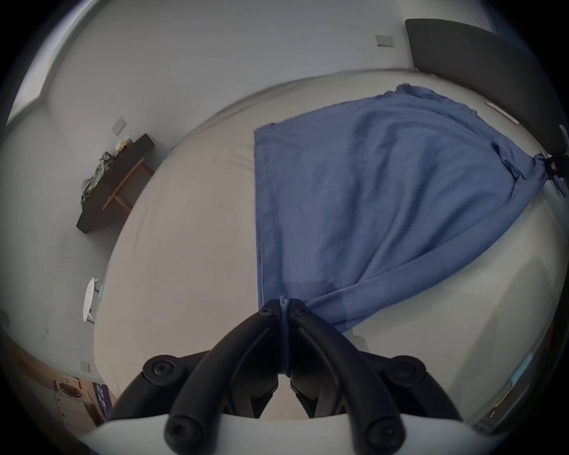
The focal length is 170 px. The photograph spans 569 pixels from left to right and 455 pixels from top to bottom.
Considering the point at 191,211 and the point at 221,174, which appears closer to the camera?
the point at 191,211

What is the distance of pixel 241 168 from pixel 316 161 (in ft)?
0.547

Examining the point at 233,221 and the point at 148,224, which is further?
the point at 148,224

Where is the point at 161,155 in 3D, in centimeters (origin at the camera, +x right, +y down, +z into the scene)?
(-108.1, -63.2, 112.4)

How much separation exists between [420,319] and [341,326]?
0.075 m

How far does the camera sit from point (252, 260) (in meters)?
0.192

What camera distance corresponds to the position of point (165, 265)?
0.242m

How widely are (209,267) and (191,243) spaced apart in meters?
0.072

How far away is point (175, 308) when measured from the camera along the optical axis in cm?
18.5

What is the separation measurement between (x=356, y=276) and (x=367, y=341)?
0.199 feet

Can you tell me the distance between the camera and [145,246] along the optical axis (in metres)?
0.309

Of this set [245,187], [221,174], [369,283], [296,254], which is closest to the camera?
[369,283]

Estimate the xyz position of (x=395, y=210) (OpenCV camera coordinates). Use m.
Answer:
(0.116, -0.019, 0.152)

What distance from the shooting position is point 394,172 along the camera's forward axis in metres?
0.178

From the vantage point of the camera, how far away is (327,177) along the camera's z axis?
0.210 metres

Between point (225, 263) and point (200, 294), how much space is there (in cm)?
5.3

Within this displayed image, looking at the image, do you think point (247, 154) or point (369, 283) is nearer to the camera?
point (369, 283)

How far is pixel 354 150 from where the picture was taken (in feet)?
0.722

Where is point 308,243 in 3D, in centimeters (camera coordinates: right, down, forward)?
(2.4, 1.5, 17.2)

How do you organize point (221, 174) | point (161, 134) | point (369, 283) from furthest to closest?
1. point (161, 134)
2. point (221, 174)
3. point (369, 283)

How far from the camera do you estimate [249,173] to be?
0.306 metres

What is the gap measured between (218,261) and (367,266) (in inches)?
6.94

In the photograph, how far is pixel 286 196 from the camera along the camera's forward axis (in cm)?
22.3
